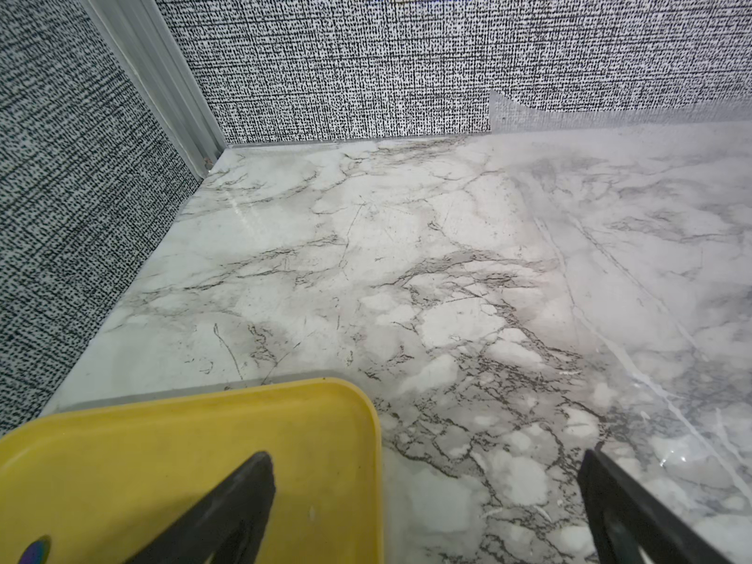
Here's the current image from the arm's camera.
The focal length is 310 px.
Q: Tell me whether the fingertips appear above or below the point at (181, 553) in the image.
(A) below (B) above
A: B
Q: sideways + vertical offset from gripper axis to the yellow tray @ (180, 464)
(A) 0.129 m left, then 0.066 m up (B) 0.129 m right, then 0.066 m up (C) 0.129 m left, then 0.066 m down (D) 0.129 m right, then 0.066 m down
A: C
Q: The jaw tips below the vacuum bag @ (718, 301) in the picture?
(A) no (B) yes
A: B
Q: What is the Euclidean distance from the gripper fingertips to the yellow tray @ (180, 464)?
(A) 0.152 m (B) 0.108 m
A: A
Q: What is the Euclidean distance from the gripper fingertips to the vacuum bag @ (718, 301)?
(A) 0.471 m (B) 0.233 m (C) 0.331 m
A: B
